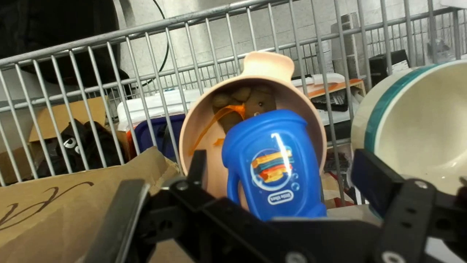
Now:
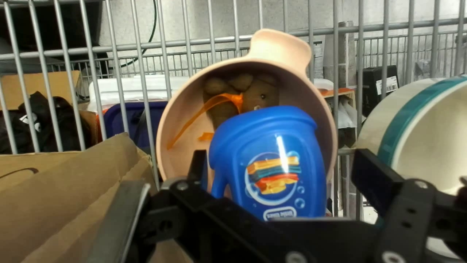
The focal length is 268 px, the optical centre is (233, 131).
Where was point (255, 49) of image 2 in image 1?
[247, 69]
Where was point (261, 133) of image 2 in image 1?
[259, 134]
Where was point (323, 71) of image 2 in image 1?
[333, 64]
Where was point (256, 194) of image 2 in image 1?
[260, 183]
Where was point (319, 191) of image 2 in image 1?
[311, 176]
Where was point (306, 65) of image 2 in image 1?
[291, 75]
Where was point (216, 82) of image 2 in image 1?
[221, 98]
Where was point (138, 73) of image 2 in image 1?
[157, 90]
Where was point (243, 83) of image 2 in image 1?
[243, 96]
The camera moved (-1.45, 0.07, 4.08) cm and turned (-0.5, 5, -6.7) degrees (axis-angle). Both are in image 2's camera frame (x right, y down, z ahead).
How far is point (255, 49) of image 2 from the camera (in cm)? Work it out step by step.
Same point in image 1: (247, 69)
Lens distortion: small
With the camera's turn undone = (247, 69) rotated by (0.5, -5, 6.7) degrees = (231, 67)
Disparity in x = 231 − 255 = -24 px
Pixels from centre = 231 − 233 = -2 px
Depth = (focal length × move right − pixels from centre × move ahead) / disparity = (268 × (-1.45) − (-2) × 4.08) / (-24) = (-388.6 − (-8.16)) / (-24) = -380.44 / (-24) = 15.9 cm
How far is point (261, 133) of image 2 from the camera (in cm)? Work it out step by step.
Same point in image 1: (259, 134)
Lens distortion: small
With the camera's turn undone = (259, 134) rotated by (0.5, -5, 6.7) degrees = (235, 133)
Disparity in x = 235 − 261 = -26 px
Pixels from centre = 235 − 233 = 2 px
Depth = (focal length × move right − pixels from centre × move ahead) / disparity = (268 × (-1.45) − 2 × 4.08) / (-26) = (-388.6 − 8.16) / (-26) = -396.76 / (-26) = 15.3 cm
